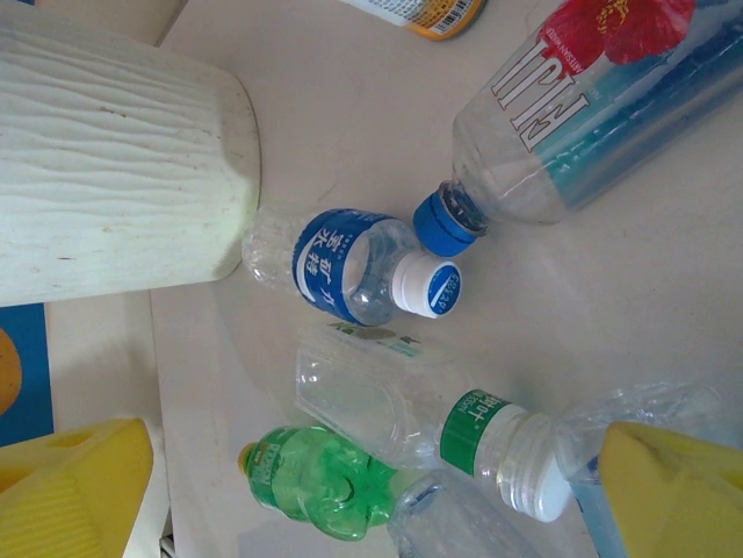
If you spun the picture half a turn, which of the green bottle at column 308, row 473 or the blue-labelled bottle at column 612, row 78 would sit lower in the frame? -> the blue-labelled bottle
Trimming the image from the bottom edge upward, which of the blue-labelled bottle at column 612, row 78 or the green bottle at column 308, row 473 stays visible longer? -> the blue-labelled bottle
If the image were flipped only top to bottom, which side of the green bottle at column 308, row 473 would the blue-labelled bottle at column 612, row 78 be on, left or right? -> right
Which sideways direction, left or right, would bring the gripper nearer to the green bottle at column 308, row 473 as the camera sees it? -> left
